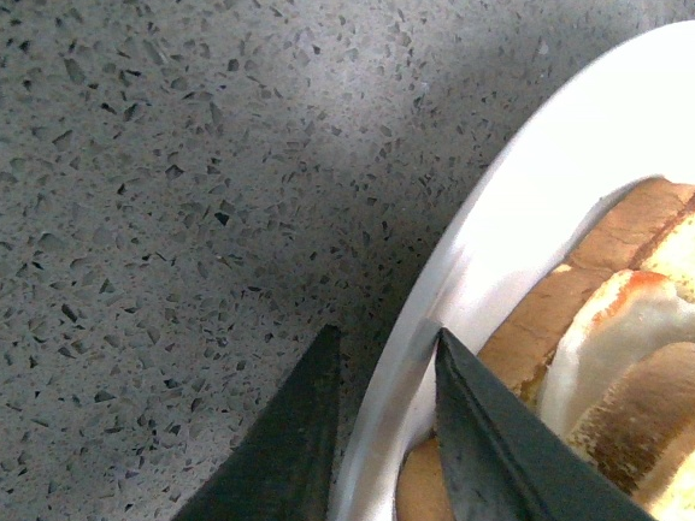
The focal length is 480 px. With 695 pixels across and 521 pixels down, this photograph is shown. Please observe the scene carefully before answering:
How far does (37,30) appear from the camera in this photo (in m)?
0.064

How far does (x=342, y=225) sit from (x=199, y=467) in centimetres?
5.8

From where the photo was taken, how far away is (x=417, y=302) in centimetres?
8.4

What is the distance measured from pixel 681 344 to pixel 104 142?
12.2cm

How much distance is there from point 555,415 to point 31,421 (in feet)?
0.356

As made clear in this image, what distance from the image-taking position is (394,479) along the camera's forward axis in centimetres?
11.7

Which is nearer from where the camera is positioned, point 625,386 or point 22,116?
point 22,116

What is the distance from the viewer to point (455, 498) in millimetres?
84

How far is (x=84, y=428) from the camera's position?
0.264ft

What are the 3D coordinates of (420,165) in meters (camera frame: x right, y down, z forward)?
(0.017, -0.022, 0.112)

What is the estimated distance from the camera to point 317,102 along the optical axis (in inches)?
3.63

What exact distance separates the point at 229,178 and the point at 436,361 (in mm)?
53

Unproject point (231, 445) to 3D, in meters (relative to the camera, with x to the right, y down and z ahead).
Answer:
(-0.024, 0.039, 0.100)

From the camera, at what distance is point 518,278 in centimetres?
13.3

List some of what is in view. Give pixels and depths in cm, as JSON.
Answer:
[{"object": "stacked bread", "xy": [636, 220], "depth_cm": 14.2}]

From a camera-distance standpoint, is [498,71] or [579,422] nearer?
[579,422]

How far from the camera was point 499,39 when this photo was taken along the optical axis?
0.118m
